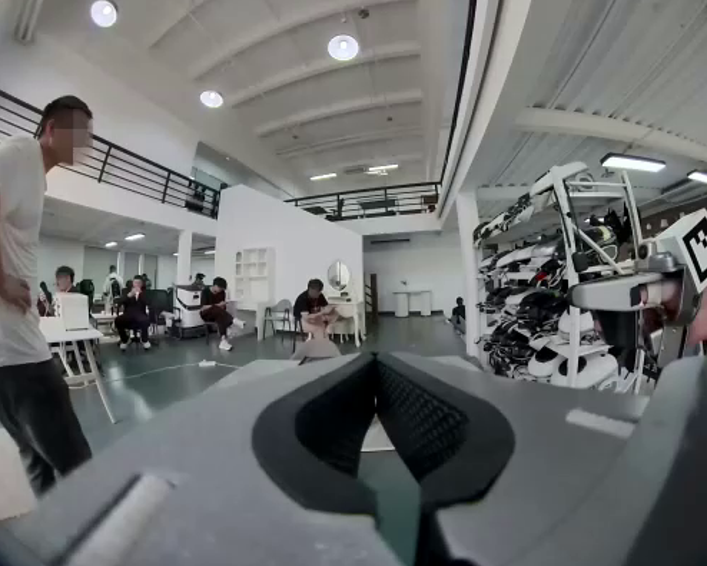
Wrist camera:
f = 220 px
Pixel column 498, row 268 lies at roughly 75 inches from the camera.
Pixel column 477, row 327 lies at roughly 111 inches from the camera.
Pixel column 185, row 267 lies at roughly 182 inches from the camera.
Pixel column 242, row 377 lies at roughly 39 inches from the camera.
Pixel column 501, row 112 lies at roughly 46 inches from the camera.
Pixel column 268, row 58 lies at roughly 139 inches from the camera.
